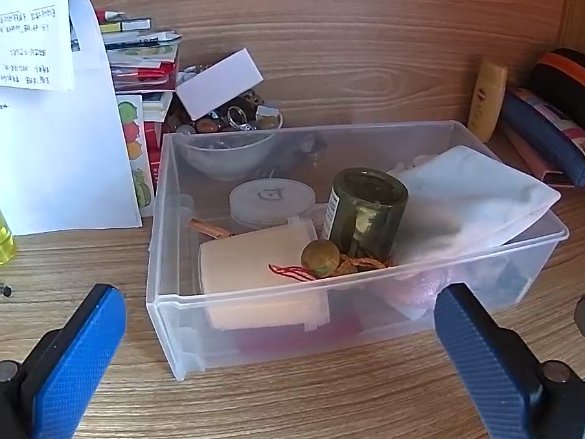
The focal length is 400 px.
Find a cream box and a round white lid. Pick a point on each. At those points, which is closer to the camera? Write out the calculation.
Cream box: pixel (262, 271), depth ≈ 20.6 cm
Round white lid: pixel (273, 200), depth ≈ 29.4 cm
Comparison: 20.6 < 29.4
Closer to the camera: cream box
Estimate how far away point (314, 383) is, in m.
0.213
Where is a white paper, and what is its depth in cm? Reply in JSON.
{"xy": [35, 122], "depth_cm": 25.7}
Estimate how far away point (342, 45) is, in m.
0.411
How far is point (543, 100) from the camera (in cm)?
40.9
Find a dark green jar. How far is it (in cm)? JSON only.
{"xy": [367, 213], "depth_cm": 19.3}
